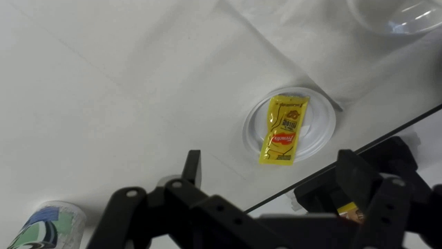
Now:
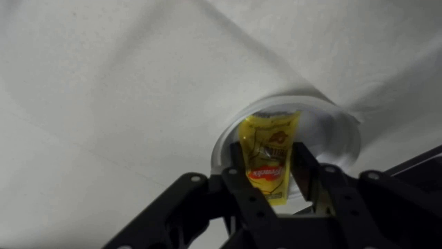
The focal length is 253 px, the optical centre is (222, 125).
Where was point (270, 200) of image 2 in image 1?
[282, 160]
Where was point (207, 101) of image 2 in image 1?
[251, 89]
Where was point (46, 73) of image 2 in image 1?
[164, 67]
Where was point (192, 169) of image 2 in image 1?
[232, 138]
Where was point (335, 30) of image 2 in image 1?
[327, 51]
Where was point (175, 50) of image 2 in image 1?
[239, 58]
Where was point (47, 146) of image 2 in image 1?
[146, 115]
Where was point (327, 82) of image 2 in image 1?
[322, 81]
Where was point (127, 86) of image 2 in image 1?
[207, 78]
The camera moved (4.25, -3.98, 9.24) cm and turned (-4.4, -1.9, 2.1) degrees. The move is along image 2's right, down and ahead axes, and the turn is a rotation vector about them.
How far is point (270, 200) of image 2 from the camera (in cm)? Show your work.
In image 1: (282, 160)
Lens distortion: small
Without the rotation = (282, 160) rotated by (4.4, 1.9, -2.1) degrees = (291, 138)
Disparity in y = 138 - 200 = -62 px
Pixels from centre = 138 - 125 = 13 px
Depth = (focal length * move down - pixels from centre * move ahead) / disparity = (253 * (-3.98) - 13 * 9.24) / (-62) = (-1006.94 - 120.12) / (-62) = -1127.06 / (-62) = 18.2 cm
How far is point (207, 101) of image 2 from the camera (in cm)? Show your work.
In image 1: (251, 89)
Lens distortion: small
Without the rotation = (251, 89) rotated by (4.4, 1.9, -2.1) degrees = (258, 67)
Disparity in x = 258 - 207 = 51 px
Pixels from centre = 258 - 222 = 36 px
Depth = (focal length * move right - pixels from centre * move ahead) / disparity = (253 * 4.25 - 36 * 9.24) / 51 = (1075.25 - 332.64) / 51 = 742.61 / 51 = 14.6 cm
